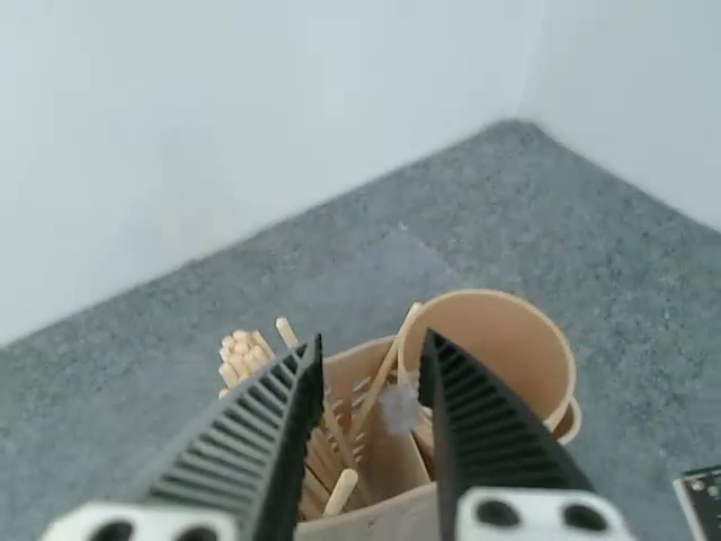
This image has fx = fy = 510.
(1) Is the surface at [358, 269] more than 0.37 meters from where the picture was taken? (yes/no)
Solution: yes
(2) Report the depth value at the surface at [149, 248]. Measure in m.
Solution: 0.474 meters
(3) Find the depth of the surface at [101, 140]. Measure in m.
Solution: 0.391 meters
(4) What's the range from the camera to the surface at [455, 51], in m?
Solution: 0.577 meters
(5) depth of the surface at [330, 16]
Measure in m.
Solution: 0.452 meters
(6) does the surface at [171, 325] sit closer to the lens than the surface at [158, 46] does
(yes/no)
Solution: no
(7) The surface at [158, 46] from the surface at [171, 325], distance, in m?
Solution: 0.230 meters
(8) Length of the straight line joining the surface at [149, 248] and the surface at [455, 51], in m?
Solution: 0.393 meters
